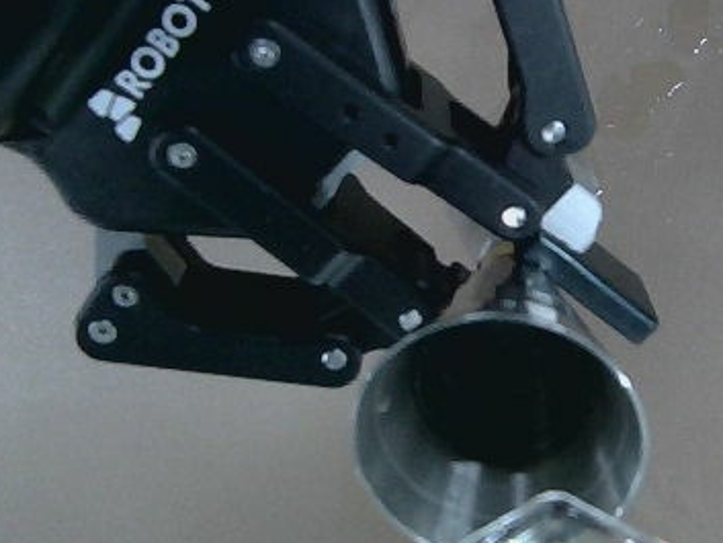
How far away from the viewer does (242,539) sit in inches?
19.47

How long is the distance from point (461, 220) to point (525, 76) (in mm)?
232

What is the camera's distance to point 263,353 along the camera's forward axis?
20.6cm

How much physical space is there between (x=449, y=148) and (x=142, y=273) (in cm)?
7.0

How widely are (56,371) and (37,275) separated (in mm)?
50

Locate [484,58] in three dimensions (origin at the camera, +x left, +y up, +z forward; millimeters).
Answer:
(-54, 94, 412)

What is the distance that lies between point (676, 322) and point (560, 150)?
0.264 m

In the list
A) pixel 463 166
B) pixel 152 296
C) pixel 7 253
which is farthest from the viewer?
pixel 7 253

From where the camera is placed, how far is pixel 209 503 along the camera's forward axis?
49.5 cm

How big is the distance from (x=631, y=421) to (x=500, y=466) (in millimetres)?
34

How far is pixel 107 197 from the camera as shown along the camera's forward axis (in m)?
0.191

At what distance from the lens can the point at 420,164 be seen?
17.7 centimetres

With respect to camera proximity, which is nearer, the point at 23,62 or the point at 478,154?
the point at 23,62

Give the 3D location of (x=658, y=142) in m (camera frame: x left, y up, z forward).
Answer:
(-0.130, 0.056, 0.401)

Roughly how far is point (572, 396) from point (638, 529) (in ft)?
0.956

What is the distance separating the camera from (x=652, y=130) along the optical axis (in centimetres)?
40.1

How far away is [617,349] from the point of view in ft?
1.397

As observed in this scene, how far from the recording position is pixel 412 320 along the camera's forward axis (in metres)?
0.198

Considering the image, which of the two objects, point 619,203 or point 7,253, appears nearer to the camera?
point 619,203

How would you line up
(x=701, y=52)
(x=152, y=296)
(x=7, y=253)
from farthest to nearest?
(x=7, y=253)
(x=701, y=52)
(x=152, y=296)

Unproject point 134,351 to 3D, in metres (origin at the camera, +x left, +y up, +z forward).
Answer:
(0.047, -0.017, 0.206)

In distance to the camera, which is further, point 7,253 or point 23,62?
point 7,253

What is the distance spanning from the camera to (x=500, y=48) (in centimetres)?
40.9
